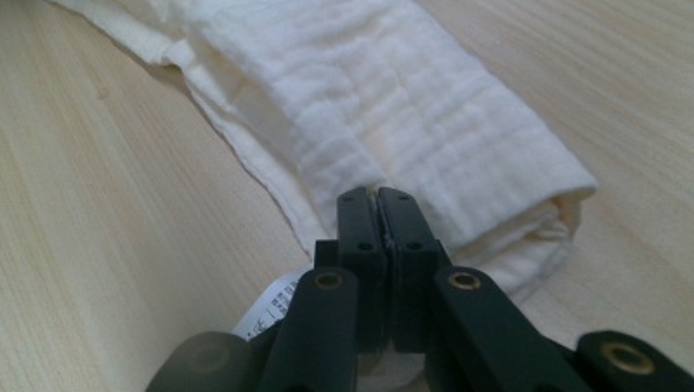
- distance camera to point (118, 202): 13 cm
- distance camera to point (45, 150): 15 cm
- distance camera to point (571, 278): 10 cm
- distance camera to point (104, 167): 14 cm
